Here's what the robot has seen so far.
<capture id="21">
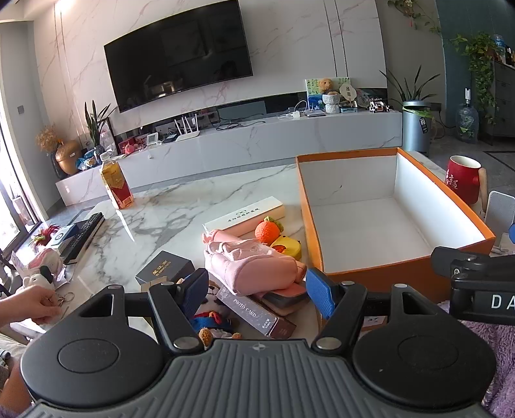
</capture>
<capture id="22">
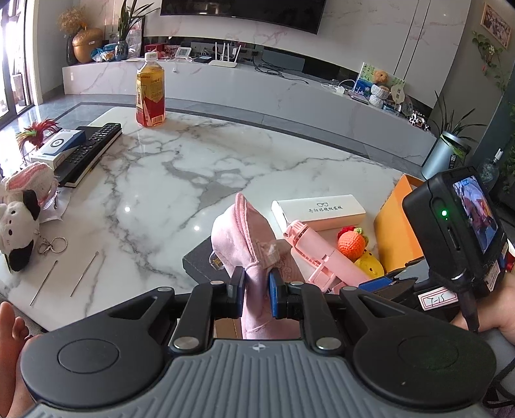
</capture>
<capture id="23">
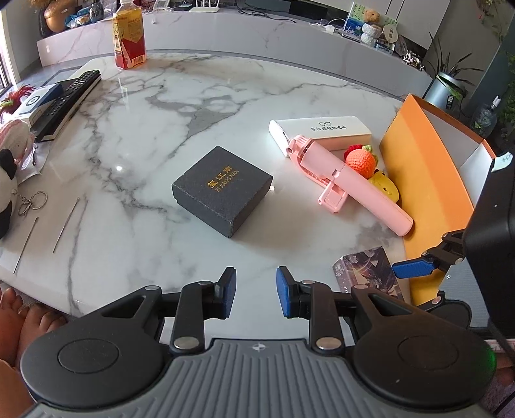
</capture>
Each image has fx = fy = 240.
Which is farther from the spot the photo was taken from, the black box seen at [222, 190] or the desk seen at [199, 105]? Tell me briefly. The desk, I'd say.
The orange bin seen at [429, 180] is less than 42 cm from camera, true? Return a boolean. True
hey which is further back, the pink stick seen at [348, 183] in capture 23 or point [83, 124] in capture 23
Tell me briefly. point [83, 124] in capture 23
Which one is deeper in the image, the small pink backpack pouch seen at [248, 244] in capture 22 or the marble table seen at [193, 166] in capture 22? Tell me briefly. The farther one is the marble table.
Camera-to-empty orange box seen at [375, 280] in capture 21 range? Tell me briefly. About 20 cm.
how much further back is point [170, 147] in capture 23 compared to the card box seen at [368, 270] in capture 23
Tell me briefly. The gap is 8 cm.
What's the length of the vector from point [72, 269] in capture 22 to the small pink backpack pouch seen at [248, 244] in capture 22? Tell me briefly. About 27 cm.
